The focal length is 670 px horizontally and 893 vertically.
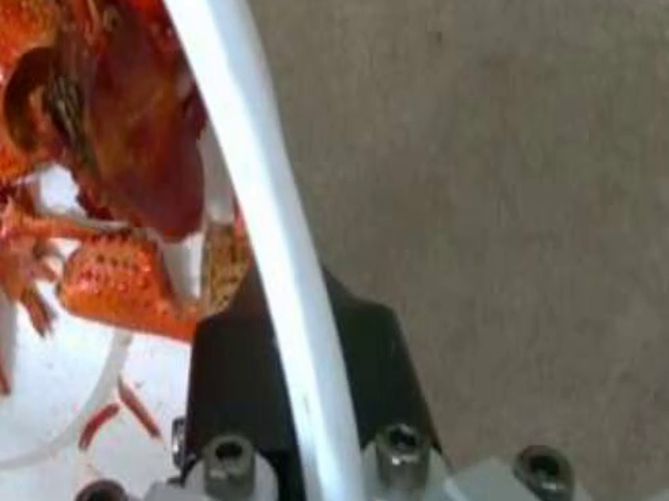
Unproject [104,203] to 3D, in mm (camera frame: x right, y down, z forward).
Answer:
(-56, -9, 154)

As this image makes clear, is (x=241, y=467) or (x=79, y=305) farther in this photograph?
(x=79, y=305)

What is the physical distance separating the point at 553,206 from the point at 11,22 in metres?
0.67

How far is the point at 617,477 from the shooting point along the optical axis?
81.0 centimetres

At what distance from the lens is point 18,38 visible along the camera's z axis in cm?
13.4

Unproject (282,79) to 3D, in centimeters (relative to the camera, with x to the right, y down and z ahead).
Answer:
(-5.8, -13.8, 70.9)

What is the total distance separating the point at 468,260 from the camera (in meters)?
0.76

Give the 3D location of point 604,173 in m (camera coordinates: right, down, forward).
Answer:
(0.270, -0.060, 0.726)

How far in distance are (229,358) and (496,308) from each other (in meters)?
0.69

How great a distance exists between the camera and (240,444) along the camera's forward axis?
0.306 feet

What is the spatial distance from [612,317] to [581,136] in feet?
0.51

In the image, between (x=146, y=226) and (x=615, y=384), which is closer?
(x=146, y=226)

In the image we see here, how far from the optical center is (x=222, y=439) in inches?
3.71

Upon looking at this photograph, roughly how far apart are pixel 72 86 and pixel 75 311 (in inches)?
1.86

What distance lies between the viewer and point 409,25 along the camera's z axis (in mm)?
706

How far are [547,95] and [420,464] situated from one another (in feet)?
2.18

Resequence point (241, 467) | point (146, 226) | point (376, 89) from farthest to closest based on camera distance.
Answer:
point (376, 89)
point (146, 226)
point (241, 467)

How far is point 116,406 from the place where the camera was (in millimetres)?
177

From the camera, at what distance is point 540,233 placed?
2.453 ft

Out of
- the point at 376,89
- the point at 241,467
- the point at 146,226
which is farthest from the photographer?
the point at 376,89

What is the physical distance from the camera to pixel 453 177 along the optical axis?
0.74m

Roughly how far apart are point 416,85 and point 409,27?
4.5 centimetres

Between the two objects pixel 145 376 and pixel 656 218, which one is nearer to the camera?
pixel 145 376
